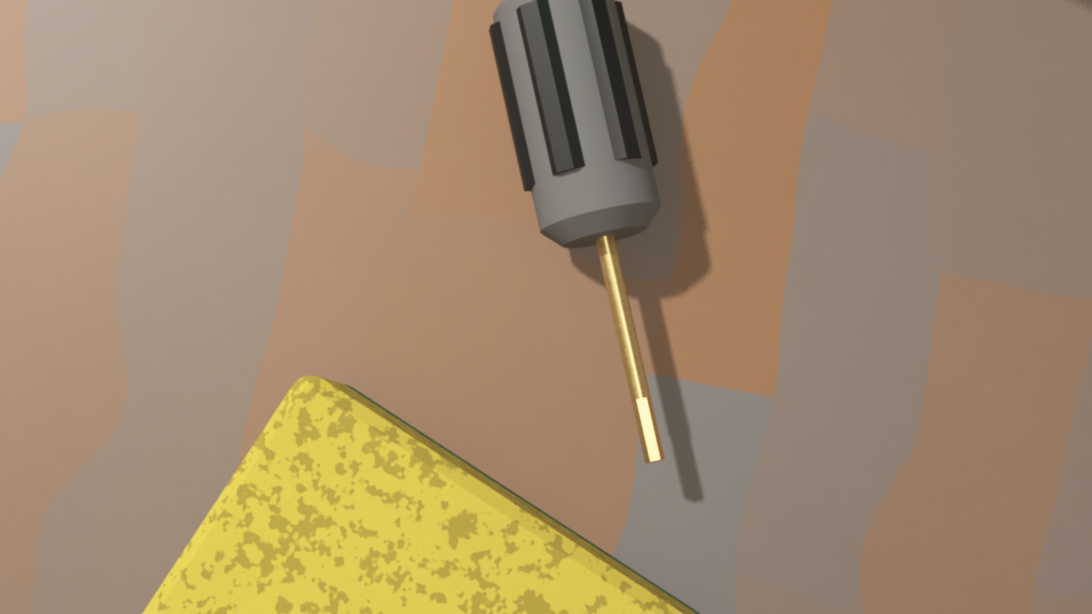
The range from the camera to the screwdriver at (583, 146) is 22.1 cm.
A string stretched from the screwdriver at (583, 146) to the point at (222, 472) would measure 8.0 cm.
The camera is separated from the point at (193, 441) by 23.8 cm.
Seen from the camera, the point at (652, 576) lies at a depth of 23.4 cm.
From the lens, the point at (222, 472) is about 23.7 cm away.
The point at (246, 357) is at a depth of 23.9 cm.
